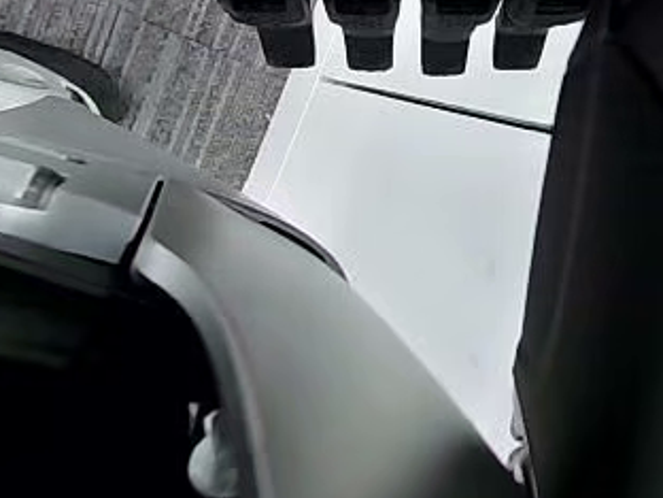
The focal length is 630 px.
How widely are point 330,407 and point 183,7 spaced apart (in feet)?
2.021

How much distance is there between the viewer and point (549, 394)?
2.39 inches

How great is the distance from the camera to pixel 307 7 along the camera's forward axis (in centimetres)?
11.7

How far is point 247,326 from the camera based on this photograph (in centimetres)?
6.6

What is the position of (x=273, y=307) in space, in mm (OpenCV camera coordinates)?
(-6, 6, 70)

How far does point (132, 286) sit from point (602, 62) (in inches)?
2.27

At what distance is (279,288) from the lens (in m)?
0.074

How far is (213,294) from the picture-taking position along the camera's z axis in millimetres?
67

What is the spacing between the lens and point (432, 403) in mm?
69

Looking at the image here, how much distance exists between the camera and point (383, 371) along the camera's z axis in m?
0.070

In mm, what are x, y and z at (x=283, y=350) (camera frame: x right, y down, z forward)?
(-4, 10, 65)

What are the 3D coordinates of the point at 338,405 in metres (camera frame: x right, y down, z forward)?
(0.001, 0.015, 0.062)

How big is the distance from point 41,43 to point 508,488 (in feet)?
2.015

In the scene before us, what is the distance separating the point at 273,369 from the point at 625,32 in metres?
0.043

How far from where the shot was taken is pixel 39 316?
0.076m

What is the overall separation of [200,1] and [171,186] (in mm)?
585

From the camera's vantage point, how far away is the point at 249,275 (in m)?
0.073
